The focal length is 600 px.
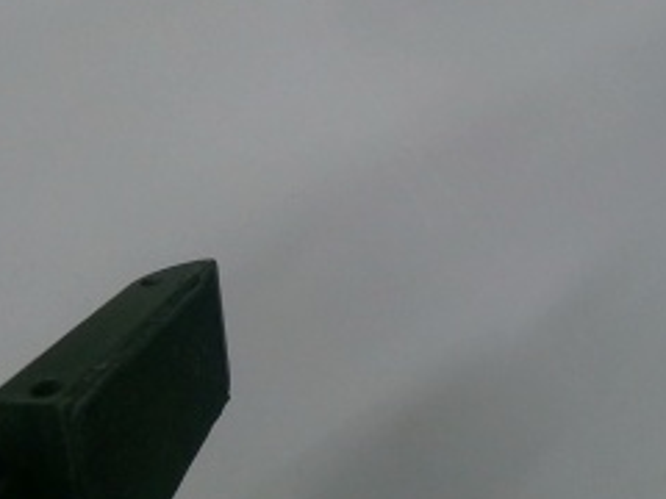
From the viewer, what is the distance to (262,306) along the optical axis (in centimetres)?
16.4

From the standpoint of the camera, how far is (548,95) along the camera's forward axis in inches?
7.28

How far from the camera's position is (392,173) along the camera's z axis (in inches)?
7.08

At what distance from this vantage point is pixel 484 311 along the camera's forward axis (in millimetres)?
149

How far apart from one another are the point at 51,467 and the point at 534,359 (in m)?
0.108

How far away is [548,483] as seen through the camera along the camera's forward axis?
0.124 metres

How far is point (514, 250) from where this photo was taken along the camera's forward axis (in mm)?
157

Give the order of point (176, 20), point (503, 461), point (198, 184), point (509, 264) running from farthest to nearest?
point (176, 20)
point (198, 184)
point (509, 264)
point (503, 461)

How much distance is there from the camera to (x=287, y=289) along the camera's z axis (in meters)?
0.165

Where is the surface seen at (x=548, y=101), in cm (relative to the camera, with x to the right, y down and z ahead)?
(6.8, -4.7, 18.3)

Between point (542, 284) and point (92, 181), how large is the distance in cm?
14.1

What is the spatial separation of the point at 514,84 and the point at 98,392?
0.538 ft

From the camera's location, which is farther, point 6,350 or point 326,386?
point 6,350

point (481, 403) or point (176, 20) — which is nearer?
point (481, 403)

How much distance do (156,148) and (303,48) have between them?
62 mm

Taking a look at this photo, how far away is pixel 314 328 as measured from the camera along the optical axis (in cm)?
15.7

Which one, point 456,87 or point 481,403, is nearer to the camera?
point 481,403

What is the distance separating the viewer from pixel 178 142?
20.4 centimetres

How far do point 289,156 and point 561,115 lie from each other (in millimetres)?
86

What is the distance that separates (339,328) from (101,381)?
9.2 centimetres

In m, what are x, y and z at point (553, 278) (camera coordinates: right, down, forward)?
(0.058, 0.008, 0.150)

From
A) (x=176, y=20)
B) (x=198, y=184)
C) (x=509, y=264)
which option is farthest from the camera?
(x=176, y=20)

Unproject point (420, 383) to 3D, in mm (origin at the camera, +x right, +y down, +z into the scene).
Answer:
(21, 32, 143)
